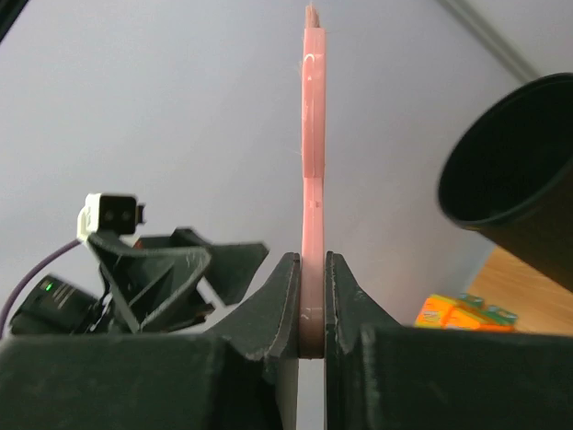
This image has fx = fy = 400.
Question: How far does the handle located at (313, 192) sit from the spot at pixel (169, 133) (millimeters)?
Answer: 602

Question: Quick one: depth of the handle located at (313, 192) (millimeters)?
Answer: 163

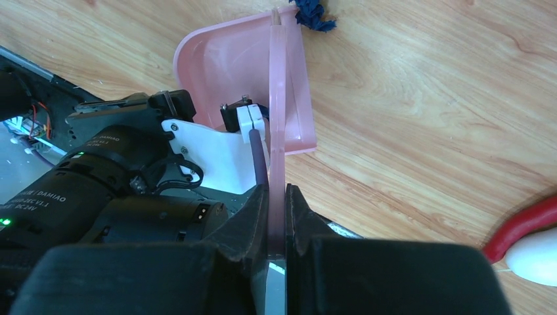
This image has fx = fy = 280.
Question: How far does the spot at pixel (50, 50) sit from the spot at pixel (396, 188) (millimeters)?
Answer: 458

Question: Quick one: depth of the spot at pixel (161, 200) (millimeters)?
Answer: 142

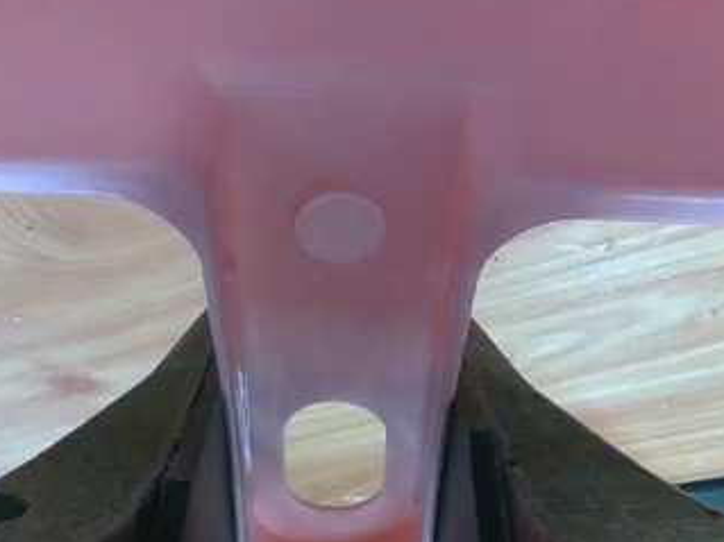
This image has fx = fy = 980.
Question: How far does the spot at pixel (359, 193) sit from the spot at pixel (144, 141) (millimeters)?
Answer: 21

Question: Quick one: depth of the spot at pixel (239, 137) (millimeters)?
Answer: 93

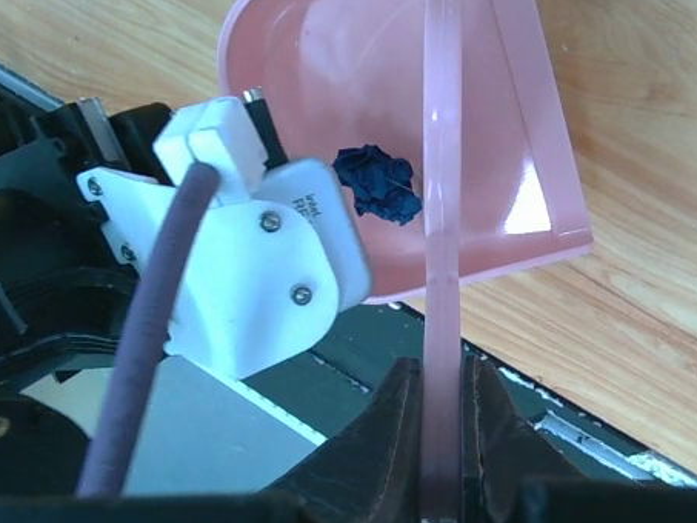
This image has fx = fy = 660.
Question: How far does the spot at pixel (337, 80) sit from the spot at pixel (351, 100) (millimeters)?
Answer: 10

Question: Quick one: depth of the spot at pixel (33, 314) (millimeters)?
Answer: 196

